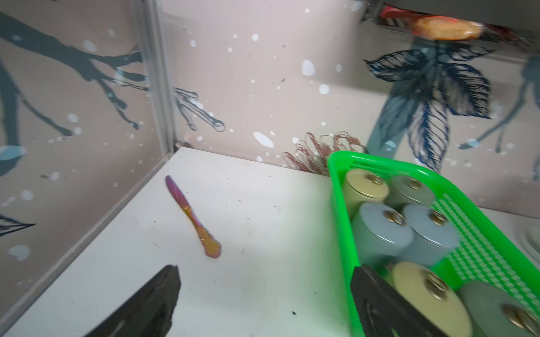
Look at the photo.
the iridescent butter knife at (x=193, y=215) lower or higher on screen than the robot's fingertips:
higher
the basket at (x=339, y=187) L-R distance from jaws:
right 5 in
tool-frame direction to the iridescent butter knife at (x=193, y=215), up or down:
down
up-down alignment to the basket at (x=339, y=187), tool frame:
down 4 in
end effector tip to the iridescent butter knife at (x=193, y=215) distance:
12 in
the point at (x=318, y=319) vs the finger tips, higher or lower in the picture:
lower
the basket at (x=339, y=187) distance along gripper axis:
9 in
